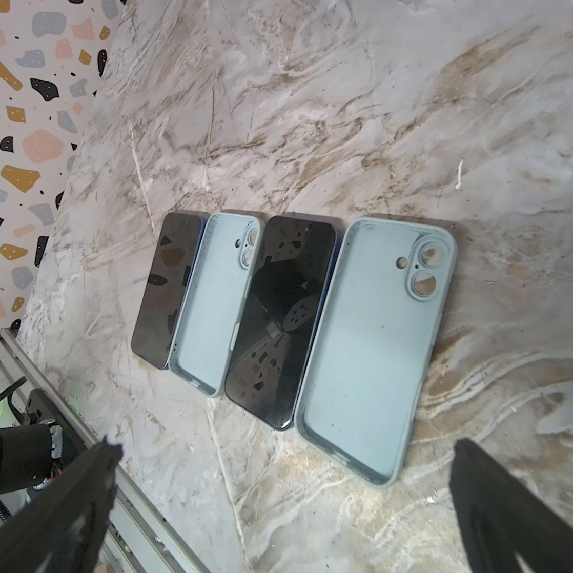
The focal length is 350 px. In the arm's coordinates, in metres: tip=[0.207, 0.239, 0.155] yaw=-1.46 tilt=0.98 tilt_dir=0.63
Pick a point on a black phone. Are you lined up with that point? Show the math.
Black phone: at (299, 249)
Spot straight below the gripper: (422, 421)
Gap right in the image ≈ -0.073 m
Gap up in the image ≈ 0.114 m
Image right, in the arm's axes = (cos(yaw), sin(yaw)) = (cos(-1.46), sin(-1.46)) = (0.111, -0.994)
Image up, in the arm's axes = (-sin(yaw), cos(yaw)) = (0.994, 0.111)
Move = gap right · image right + gap up · image up = -0.073 · (0.111, -0.994) + 0.114 · (0.994, 0.111) = (0.105, 0.085) m
New position = tip + move = (0.207, 0.239) + (0.105, 0.085) = (0.312, 0.324) m
Distance to move = √(0.105² + 0.085²) = 0.135 m
Lined up (within 0.02 m)? 0.135 ≥ 0.02, so no
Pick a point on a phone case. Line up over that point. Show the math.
Phone case: at (381, 318)
Spot straight below the gripper: (422, 421)
Gap right in the image ≈ -0.017 m
Gap up in the image ≈ 0.058 m
Image right, in the arm's axes = (cos(yaw), sin(yaw)) = (cos(-1.46), sin(-1.46)) = (0.111, -0.994)
Image up, in the arm's axes = (-sin(yaw), cos(yaw)) = (0.994, 0.111)
Move = gap right · image right + gap up · image up = -0.017 · (0.111, -0.994) + 0.058 · (0.994, 0.111) = (0.056, 0.023) m
New position = tip + move = (0.207, 0.239) + (0.056, 0.023) = (0.263, 0.262) m
Distance to move = √(0.056² + 0.023²) = 0.061 m
Already lined up (within 0.02 m)? 0.061 ≥ 0.02, so no
